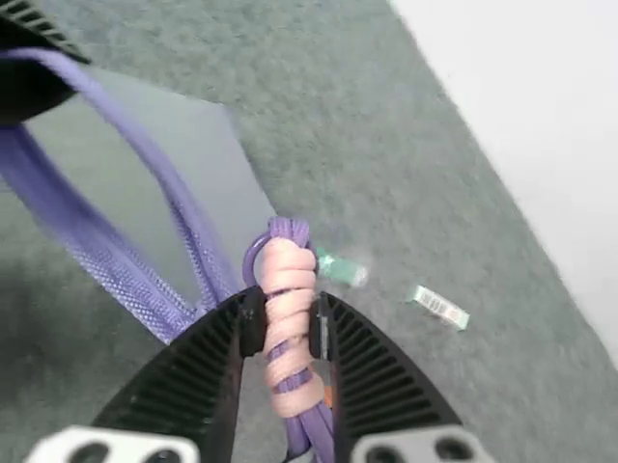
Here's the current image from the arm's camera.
**Question:** How far does the point at column 324, row 82 lie from the point of view of this shot?
Options: 453 mm | 279 mm
**Answer:** 453 mm

**Question:** Quick one: depth of the point at column 324, row 109?
Options: 2555 mm | 792 mm | 441 mm | 1423 mm
**Answer:** 441 mm

**Question:** From the camera's viewpoint, is the point at column 86, row 372 closer in than the point at column 535, row 341?
Options: No | Yes
**Answer:** Yes

